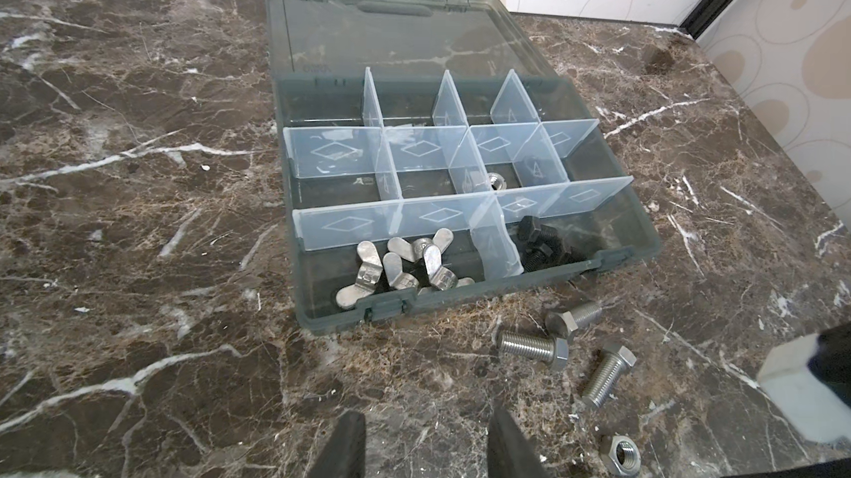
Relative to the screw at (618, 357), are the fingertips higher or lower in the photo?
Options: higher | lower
lower
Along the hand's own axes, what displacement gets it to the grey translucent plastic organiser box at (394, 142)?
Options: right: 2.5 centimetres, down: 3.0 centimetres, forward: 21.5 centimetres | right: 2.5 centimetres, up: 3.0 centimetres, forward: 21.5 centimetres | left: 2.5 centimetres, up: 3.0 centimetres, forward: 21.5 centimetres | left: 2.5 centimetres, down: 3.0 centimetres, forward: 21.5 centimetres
left: 2.5 centimetres, up: 3.0 centimetres, forward: 21.5 centimetres
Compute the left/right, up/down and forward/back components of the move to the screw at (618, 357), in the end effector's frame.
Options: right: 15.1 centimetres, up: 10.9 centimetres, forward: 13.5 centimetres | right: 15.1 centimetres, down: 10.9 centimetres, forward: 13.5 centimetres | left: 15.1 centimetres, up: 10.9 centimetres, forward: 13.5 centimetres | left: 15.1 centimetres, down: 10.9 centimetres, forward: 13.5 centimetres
right: 15.1 centimetres, down: 10.9 centimetres, forward: 13.5 centimetres
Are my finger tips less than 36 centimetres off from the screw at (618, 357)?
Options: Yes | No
Yes
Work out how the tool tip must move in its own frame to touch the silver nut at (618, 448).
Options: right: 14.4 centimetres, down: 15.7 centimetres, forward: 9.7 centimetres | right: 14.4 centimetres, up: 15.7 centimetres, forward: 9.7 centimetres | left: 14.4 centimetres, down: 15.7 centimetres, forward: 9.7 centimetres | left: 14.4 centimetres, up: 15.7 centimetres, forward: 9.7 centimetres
right: 14.4 centimetres, down: 15.7 centimetres, forward: 9.7 centimetres
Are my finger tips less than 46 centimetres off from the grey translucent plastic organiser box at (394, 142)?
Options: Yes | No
Yes
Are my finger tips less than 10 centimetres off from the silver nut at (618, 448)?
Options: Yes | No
No
